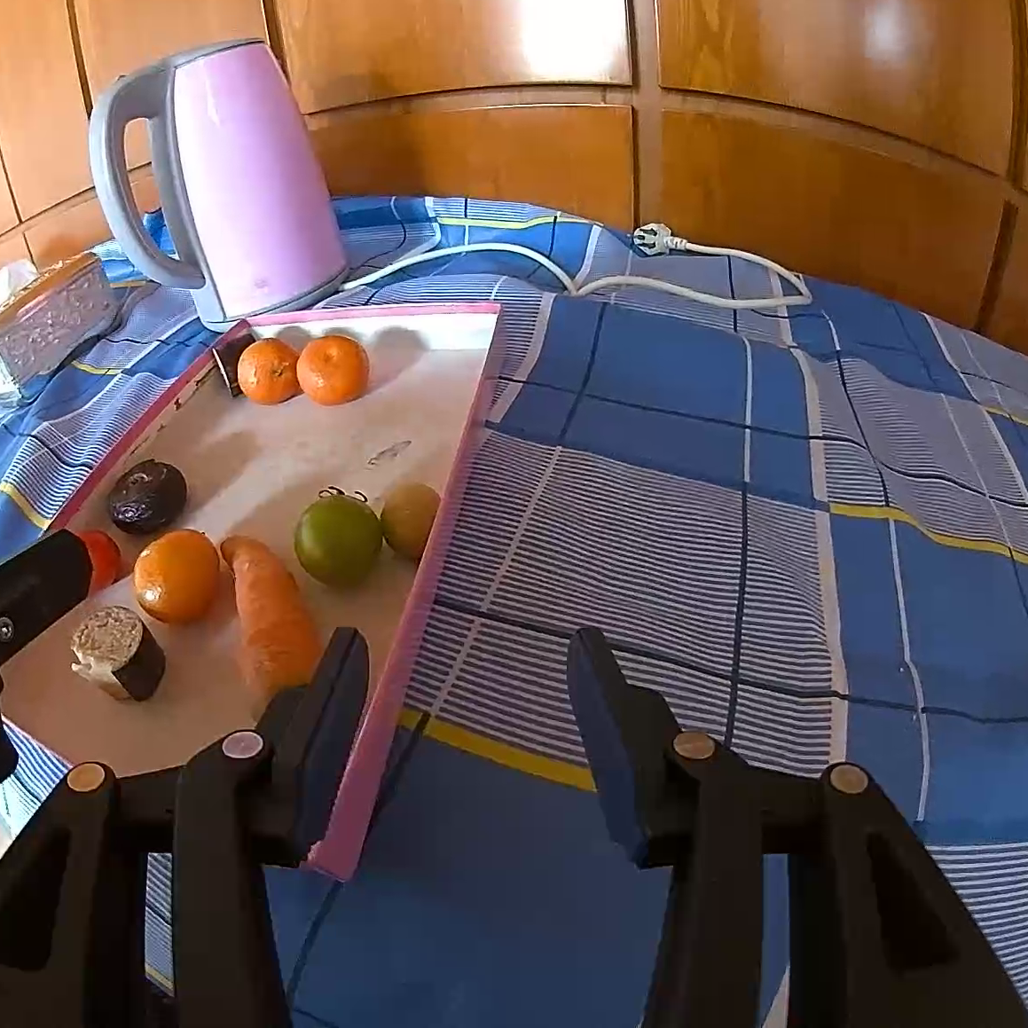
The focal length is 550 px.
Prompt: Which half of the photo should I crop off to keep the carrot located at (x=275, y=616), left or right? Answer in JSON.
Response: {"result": "right"}

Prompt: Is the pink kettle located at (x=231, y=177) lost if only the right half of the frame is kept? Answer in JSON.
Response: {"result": "yes"}

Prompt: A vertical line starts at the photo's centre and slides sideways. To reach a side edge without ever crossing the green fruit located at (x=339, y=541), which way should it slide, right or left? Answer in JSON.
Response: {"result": "right"}

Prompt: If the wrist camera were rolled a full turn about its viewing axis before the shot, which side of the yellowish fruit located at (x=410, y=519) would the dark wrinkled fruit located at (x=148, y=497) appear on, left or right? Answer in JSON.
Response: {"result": "left"}

